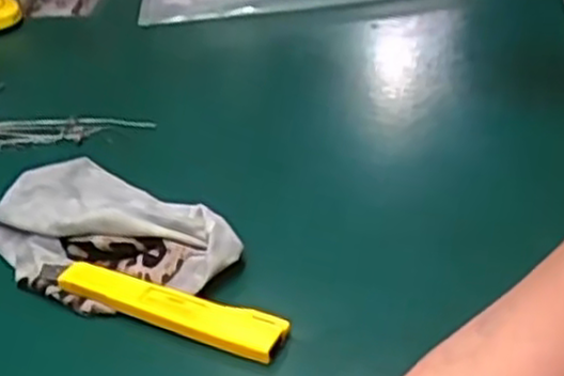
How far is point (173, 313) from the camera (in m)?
0.347
